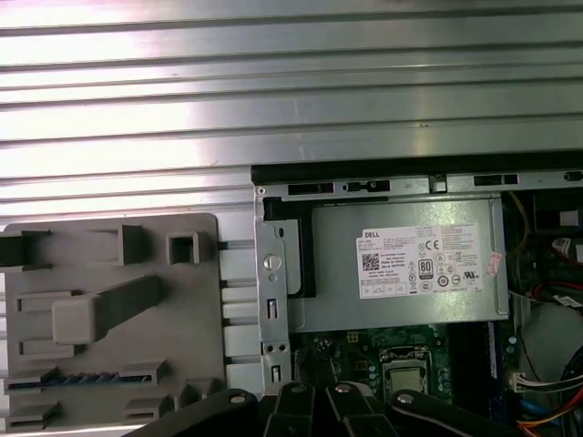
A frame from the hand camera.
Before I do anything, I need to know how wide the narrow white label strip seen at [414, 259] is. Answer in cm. I'd put it at 4.2 cm.
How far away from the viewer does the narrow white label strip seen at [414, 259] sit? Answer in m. I'd say 0.222 m.
